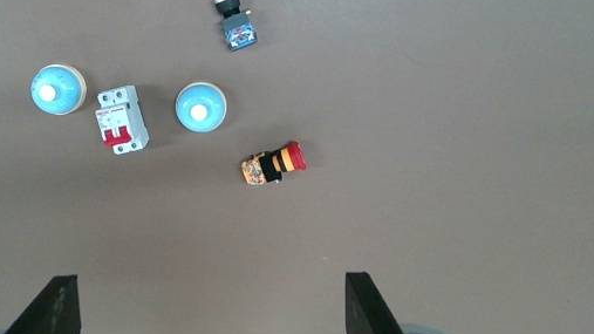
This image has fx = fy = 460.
Prompt: Please work out how wide the white circuit breaker is. No need to be exact.
Response: approx. 2 inches

Prompt: Measure longest side of the white circuit breaker. No need to be exact.
Response: approx. 3 inches

